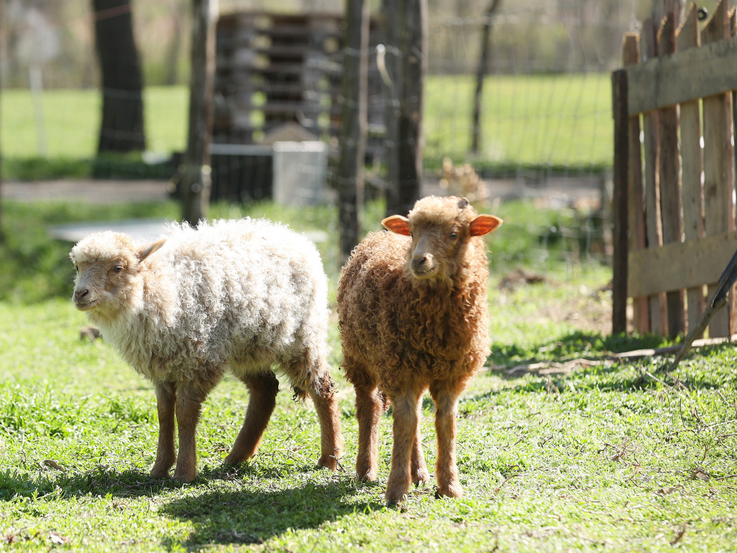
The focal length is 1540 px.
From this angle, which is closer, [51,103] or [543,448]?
[543,448]

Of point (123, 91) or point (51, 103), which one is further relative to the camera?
point (51, 103)

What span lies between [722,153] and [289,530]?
6.50m

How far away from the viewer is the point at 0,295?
22062 mm

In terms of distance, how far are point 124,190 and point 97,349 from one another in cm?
1621

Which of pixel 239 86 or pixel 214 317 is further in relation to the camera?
pixel 239 86

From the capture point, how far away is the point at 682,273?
1337cm

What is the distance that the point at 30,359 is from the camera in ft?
48.5

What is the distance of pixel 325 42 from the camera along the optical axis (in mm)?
33187

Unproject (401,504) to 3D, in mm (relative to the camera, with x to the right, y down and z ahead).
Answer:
(177, 1206, 8133)

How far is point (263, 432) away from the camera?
34.0 ft

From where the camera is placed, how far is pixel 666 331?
45.6 ft

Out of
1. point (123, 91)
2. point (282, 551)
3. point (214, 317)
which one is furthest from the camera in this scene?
point (123, 91)

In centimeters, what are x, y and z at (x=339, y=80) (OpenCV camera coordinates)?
(-64, -436, 3422)

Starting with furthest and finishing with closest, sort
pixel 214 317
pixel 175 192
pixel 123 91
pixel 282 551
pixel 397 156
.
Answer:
pixel 123 91 > pixel 175 192 > pixel 397 156 > pixel 214 317 > pixel 282 551

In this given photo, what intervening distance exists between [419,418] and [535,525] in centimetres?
129

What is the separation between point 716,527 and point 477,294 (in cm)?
194

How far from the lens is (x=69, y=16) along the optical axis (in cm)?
7537

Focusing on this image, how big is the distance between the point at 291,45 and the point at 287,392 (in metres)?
21.5

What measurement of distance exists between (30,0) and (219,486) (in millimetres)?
69325

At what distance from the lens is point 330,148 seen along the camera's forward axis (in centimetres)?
2827

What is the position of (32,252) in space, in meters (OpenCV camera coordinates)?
(-5.15, -0.36, 23.61)

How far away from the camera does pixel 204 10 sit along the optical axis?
19.3 m
